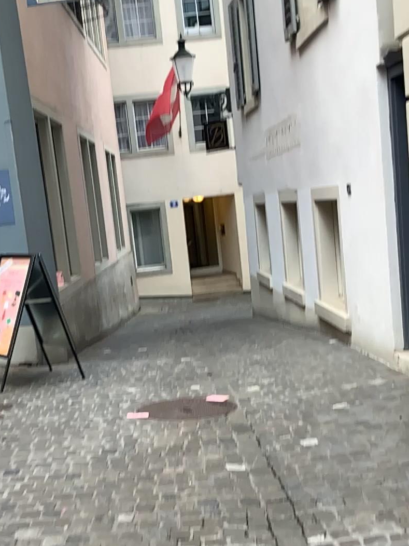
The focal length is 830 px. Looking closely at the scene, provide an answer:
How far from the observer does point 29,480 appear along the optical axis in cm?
432

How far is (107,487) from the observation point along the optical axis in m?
4.15

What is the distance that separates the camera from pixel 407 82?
502 centimetres

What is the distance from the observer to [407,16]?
4.94 m

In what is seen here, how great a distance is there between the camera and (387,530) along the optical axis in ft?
11.2

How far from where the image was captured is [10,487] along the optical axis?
4.20 m

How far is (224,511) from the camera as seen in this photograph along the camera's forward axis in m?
3.78
